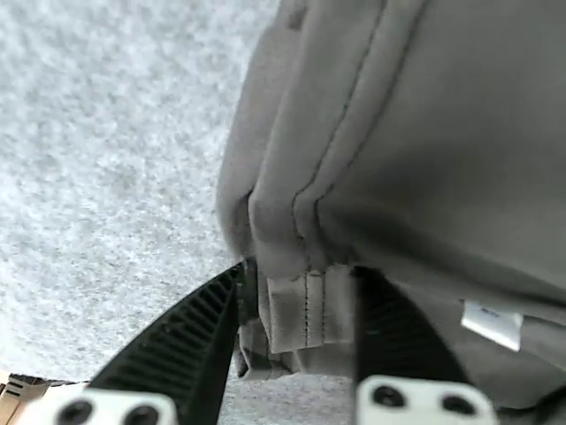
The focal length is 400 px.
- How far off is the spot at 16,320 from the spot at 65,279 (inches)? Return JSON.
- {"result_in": 2.1}
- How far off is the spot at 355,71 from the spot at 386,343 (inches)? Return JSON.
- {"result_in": 2.4}
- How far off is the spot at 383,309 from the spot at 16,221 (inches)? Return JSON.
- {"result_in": 5.0}
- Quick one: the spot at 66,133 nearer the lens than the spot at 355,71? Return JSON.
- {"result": false}
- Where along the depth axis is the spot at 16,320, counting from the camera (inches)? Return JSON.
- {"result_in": 7.5}
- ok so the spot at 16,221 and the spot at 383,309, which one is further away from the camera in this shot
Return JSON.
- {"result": "spot at 16,221"}
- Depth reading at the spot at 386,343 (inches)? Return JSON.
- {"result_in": 3.5}
